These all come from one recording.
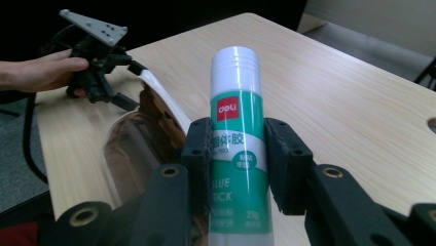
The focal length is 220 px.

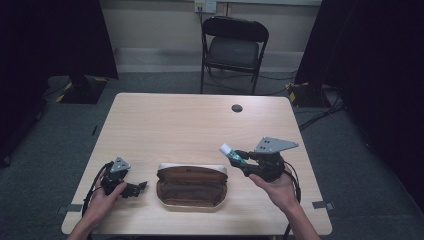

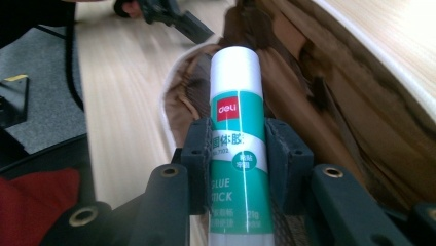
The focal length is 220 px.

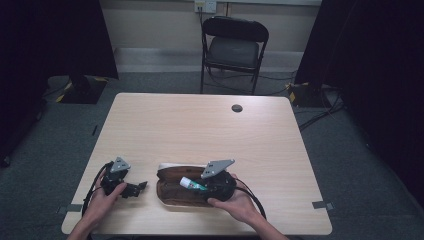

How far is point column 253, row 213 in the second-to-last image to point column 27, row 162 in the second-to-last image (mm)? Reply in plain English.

393 mm or so.

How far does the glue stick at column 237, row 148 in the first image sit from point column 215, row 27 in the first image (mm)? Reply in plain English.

It's about 601 mm.

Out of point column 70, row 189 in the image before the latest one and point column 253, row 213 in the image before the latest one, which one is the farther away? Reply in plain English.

That would be point column 70, row 189 in the image before the latest one.

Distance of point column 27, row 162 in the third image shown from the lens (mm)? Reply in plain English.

Point column 27, row 162 in the third image shown sits about 334 mm away.

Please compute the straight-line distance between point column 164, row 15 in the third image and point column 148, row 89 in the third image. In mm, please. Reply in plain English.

Around 77 mm.

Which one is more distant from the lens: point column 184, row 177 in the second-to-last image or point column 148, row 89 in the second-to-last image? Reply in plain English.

The more distant is point column 148, row 89 in the second-to-last image.

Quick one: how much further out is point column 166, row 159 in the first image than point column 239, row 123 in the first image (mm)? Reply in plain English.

171 mm behind.

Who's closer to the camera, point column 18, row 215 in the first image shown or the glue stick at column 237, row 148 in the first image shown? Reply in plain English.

Closer: the glue stick at column 237, row 148 in the first image shown

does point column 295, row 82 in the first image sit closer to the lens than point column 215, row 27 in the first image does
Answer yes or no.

Yes

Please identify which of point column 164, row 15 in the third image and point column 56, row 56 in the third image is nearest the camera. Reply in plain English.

That would be point column 164, row 15 in the third image.

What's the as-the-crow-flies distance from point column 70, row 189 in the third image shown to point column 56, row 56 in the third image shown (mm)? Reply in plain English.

Around 1431 mm.

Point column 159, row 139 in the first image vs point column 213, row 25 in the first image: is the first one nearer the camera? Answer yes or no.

Yes

